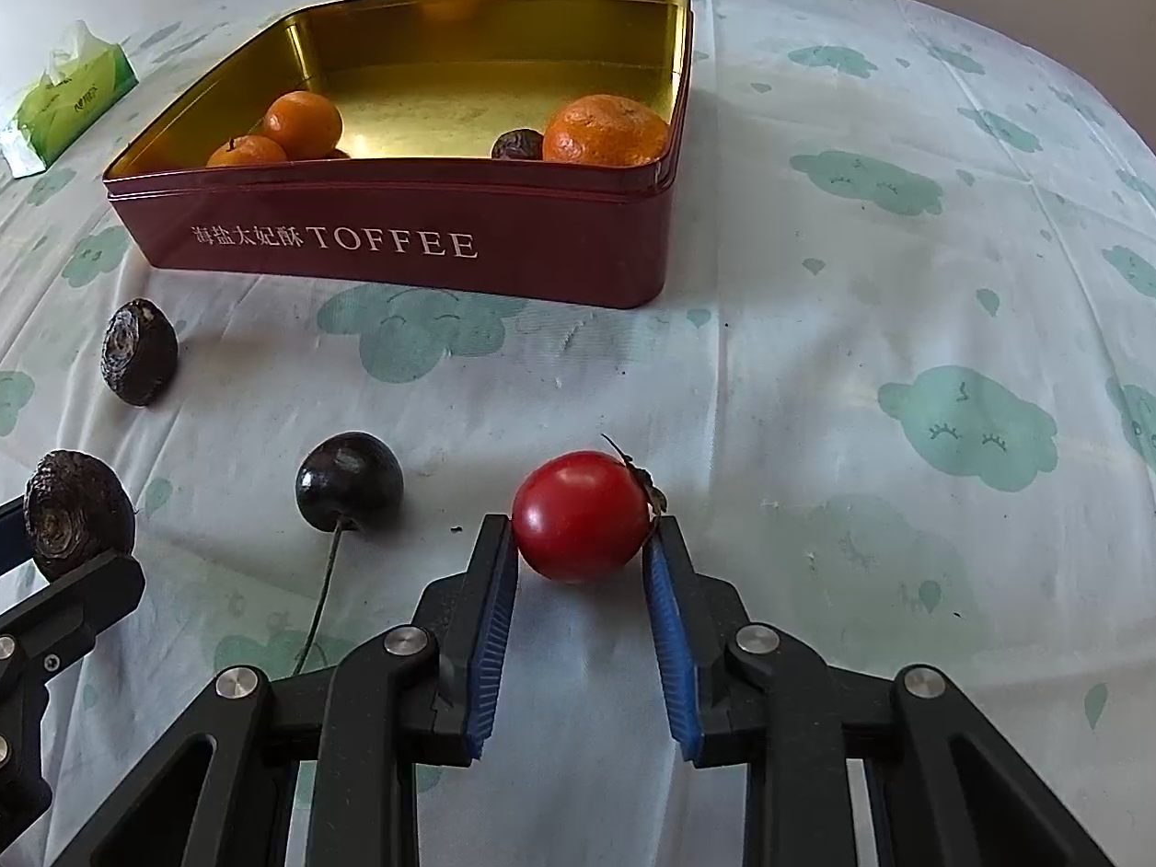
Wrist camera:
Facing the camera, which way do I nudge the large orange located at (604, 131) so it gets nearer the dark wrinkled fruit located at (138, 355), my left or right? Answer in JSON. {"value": "right"}
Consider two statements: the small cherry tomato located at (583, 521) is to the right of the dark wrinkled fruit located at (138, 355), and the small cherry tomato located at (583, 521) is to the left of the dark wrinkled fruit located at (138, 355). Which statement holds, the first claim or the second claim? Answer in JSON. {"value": "the first claim"}
